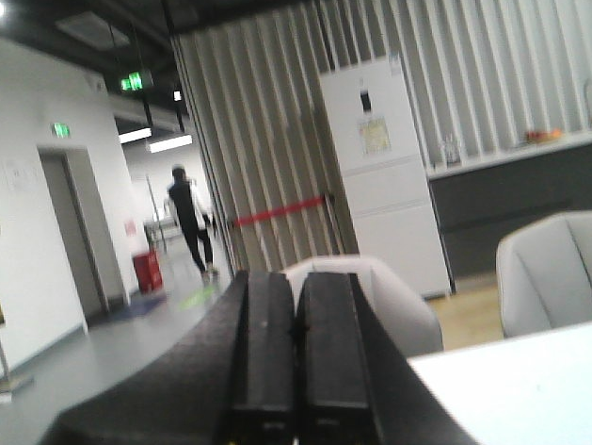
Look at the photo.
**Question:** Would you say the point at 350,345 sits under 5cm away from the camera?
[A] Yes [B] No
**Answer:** [B]

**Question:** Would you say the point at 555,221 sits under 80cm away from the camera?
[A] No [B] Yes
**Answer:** [A]

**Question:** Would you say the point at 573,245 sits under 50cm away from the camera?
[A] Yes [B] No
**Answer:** [B]

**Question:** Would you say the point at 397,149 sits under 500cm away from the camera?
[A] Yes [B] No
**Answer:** [A]

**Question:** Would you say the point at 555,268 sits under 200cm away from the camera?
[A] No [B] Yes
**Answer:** [B]

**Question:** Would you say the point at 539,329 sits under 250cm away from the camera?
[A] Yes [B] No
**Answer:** [A]

